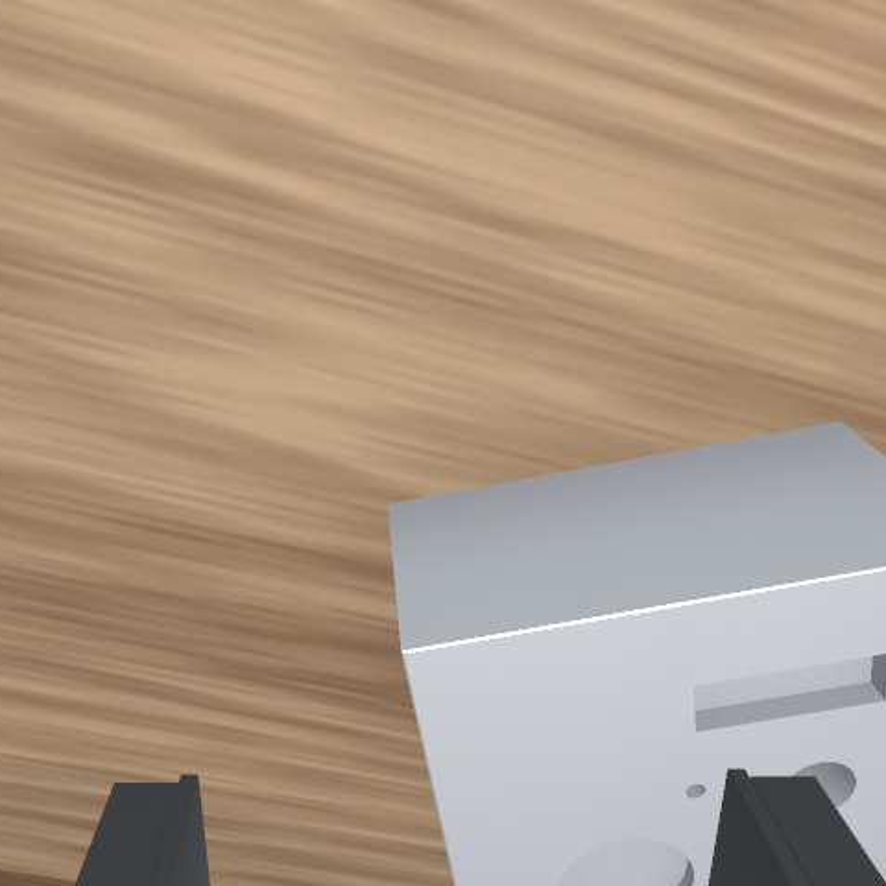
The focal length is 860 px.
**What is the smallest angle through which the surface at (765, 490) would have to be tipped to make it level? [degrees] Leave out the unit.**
90

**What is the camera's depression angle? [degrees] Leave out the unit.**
63

